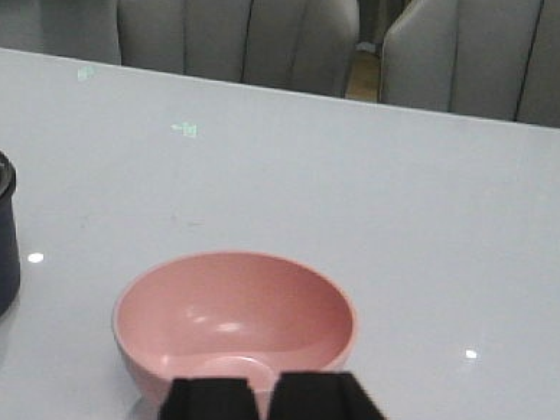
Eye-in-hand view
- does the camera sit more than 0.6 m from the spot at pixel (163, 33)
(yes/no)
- yes
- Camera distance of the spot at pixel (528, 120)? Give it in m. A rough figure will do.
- That's 1.29 m.
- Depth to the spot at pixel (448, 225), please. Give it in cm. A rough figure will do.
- It's 63 cm away.
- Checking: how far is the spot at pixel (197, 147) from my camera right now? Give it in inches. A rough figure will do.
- It's roughly 30 in from the lens.
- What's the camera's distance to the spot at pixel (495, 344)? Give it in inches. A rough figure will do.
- Somewhere near 19 in.
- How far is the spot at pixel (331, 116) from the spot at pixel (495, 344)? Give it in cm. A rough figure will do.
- 45 cm
